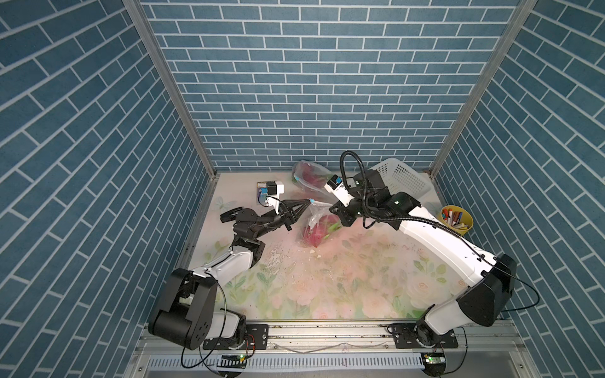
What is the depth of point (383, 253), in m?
0.942
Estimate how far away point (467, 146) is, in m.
1.011
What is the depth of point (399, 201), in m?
0.547
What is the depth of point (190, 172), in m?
1.062
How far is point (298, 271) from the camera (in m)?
0.898
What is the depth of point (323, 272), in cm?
89.9
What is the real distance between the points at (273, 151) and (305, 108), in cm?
28.9
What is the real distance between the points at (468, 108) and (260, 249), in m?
0.997
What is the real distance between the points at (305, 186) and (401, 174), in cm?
50.6
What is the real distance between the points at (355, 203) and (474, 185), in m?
0.630
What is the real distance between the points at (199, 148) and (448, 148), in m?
1.219
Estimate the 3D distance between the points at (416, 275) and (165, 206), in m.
0.995
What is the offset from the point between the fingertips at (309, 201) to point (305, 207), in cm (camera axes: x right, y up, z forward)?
-1.1, -1.7, -0.5
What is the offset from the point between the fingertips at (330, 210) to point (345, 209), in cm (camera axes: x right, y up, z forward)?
3.6, 1.0, -9.6
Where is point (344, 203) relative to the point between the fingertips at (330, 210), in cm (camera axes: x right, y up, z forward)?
3.5, 2.9, -9.8
